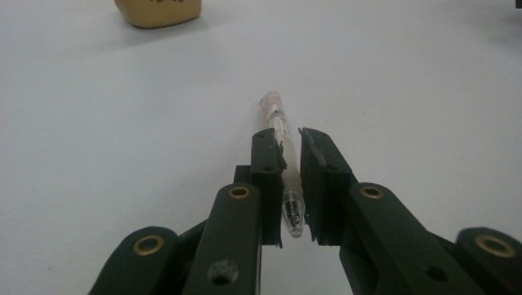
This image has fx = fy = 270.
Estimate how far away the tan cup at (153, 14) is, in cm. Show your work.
Real size ≈ 7.3 cm
Edges: (122, 14), (198, 14)
Apparent size = 198 - 122 = 76 px
Depth = focal length × real size / apparent size = 270 × 7.3 / 76 = 25.9 cm
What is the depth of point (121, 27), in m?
0.267
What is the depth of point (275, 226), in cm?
8.4
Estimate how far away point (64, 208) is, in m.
0.148
